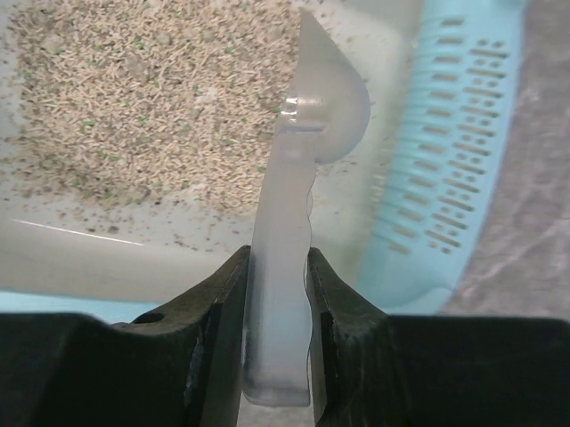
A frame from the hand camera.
The camera is separated from pixel column 141, row 61 by 28.2 cm.
Comparing how far pixel column 143, row 212 and pixel column 276, row 211 are from the camera, the farther is pixel column 143, row 212.
Comparing how far pixel column 326, row 76 and pixel column 232, row 197 are from the camera, the nearer is pixel column 326, row 76.
